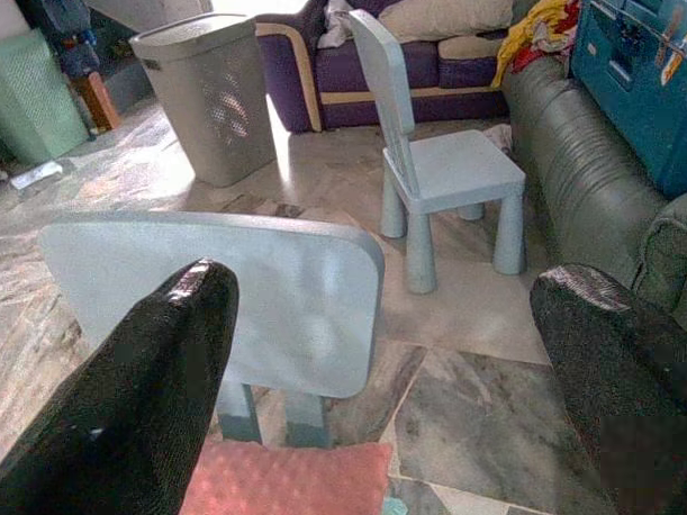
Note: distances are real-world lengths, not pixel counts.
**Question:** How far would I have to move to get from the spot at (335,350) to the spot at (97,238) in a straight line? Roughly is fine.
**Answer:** My estimate is 0.26 metres.

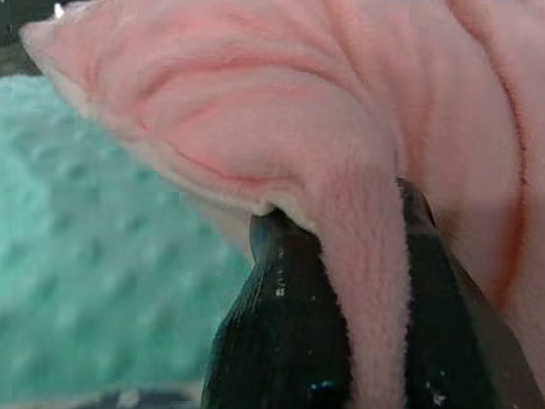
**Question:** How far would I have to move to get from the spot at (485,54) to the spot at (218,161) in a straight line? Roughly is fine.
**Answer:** My estimate is 0.07 metres.

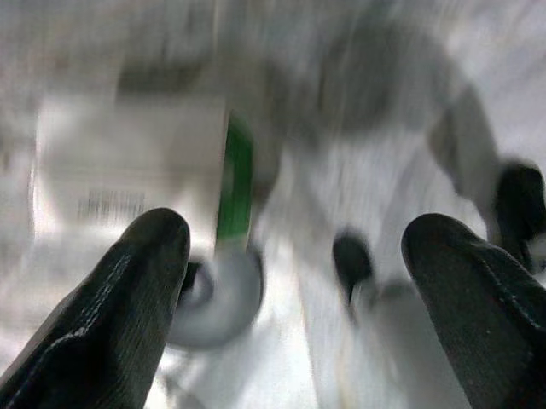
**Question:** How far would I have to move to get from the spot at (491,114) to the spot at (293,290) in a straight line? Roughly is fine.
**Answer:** My estimate is 0.45 metres.

